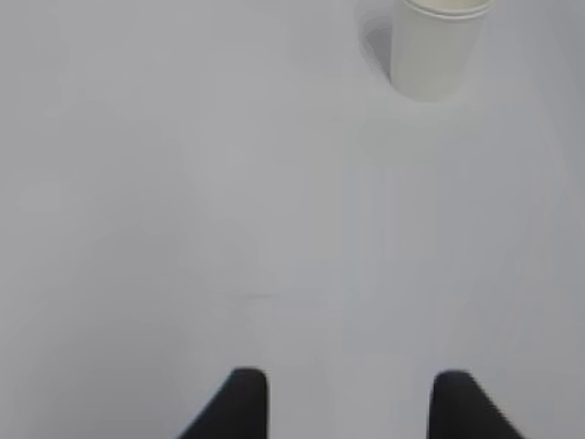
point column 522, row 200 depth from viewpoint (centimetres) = 45.6
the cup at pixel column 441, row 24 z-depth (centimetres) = 45.2
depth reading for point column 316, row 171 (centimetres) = 46.7
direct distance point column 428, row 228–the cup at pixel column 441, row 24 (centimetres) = 13.1
